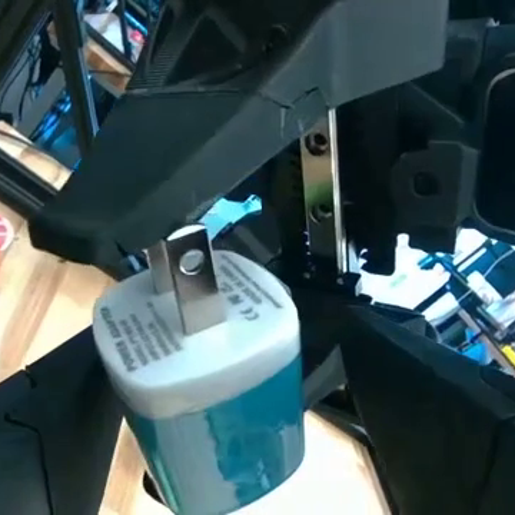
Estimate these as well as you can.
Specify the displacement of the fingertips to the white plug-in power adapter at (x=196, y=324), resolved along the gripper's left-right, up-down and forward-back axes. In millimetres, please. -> 11 left, 22 up, 36 back
